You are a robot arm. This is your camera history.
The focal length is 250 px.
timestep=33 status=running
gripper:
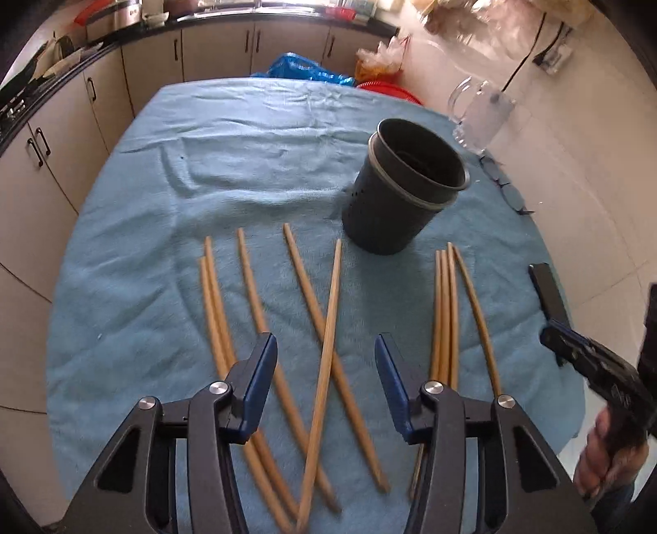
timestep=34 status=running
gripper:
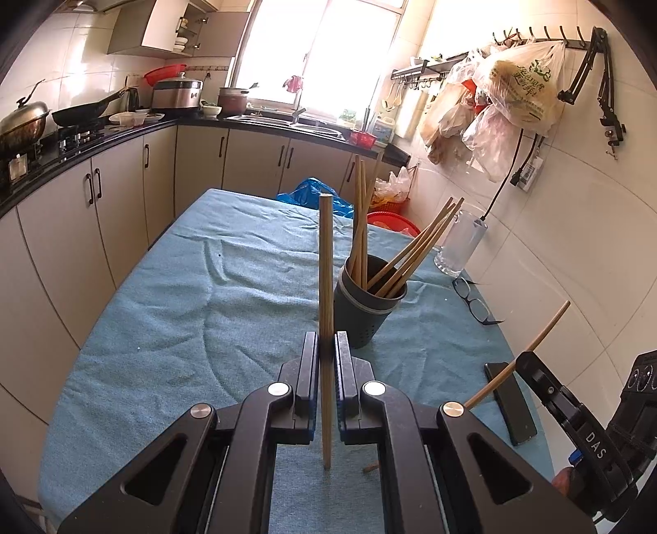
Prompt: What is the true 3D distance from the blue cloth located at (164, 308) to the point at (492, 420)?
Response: Approx. 49.0 cm

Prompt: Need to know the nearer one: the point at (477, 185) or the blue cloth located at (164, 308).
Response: The blue cloth located at (164, 308)

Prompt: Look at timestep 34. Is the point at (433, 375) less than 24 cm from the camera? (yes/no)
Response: No

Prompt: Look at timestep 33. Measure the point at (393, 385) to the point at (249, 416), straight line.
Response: Approx. 5.1 cm

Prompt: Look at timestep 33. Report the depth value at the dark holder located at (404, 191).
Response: Approx. 16.3 cm

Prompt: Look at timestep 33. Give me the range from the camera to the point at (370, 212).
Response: Approx. 19.9 cm

